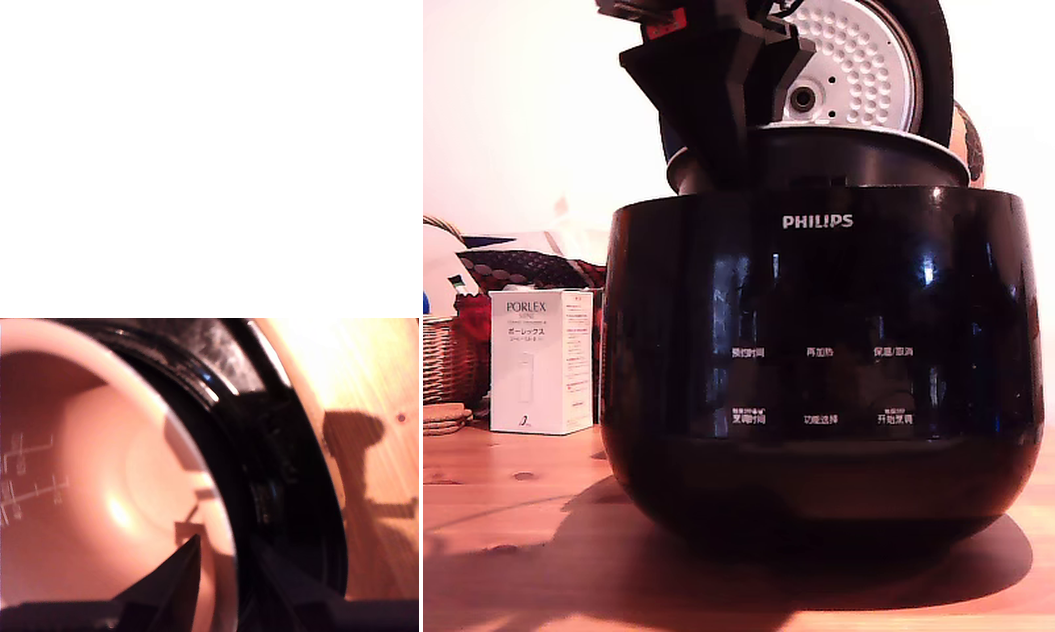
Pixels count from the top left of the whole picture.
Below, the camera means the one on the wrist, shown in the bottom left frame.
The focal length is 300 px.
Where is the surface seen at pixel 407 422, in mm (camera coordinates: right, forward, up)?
(179, 272, 47)

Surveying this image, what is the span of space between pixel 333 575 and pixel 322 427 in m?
0.189

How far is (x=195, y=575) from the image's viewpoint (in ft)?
0.377

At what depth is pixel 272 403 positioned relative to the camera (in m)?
0.125

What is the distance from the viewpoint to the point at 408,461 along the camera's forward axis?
0.278 metres

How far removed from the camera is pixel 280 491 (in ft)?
0.431

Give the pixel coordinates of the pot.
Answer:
(99,515)

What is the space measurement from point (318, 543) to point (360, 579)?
231 millimetres

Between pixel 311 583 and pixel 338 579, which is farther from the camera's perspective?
pixel 338 579

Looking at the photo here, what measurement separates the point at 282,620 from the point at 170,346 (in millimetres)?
119

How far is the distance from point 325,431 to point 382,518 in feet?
0.343

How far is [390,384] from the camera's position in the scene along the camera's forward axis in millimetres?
269

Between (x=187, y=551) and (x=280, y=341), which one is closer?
(x=187, y=551)

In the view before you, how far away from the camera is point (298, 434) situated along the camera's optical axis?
0.124m

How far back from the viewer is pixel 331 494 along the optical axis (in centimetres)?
12.5

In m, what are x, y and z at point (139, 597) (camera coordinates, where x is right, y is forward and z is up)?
(-0.020, 0.082, -0.034)

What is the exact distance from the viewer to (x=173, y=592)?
0.088 m

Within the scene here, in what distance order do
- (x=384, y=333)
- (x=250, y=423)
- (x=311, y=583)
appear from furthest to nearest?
(x=384, y=333), (x=250, y=423), (x=311, y=583)
